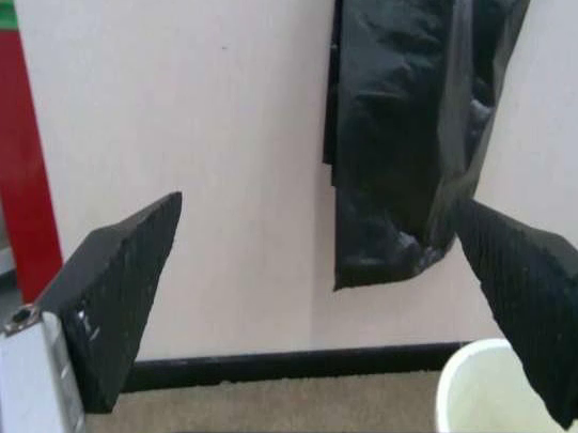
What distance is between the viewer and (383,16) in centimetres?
42.8

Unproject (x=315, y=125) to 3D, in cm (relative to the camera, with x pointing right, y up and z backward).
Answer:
(4.4, 11.0, -55.7)

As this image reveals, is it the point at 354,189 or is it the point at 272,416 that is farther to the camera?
the point at 272,416

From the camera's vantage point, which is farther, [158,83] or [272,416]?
[272,416]

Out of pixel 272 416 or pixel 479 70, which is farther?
pixel 272 416

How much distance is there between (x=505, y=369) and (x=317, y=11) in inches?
17.43

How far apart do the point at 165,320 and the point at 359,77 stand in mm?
470

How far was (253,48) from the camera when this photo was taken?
505mm

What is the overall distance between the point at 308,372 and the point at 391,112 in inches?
17.83

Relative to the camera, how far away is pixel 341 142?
43.4 centimetres

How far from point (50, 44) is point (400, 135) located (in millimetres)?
484

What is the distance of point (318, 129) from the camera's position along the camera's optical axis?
1.840 ft

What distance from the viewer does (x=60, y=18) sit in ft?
1.504

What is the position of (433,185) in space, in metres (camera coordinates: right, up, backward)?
(0.200, 0.032, -0.476)

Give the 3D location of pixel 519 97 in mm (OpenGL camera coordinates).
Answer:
(398, 153, -587)

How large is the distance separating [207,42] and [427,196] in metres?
0.354

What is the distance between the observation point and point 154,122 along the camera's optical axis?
1.711 feet

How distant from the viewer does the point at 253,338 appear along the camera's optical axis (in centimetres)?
68.1

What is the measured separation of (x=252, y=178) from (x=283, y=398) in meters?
0.341

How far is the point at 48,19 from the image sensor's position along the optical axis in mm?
457

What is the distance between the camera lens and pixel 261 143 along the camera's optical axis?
55.5 cm
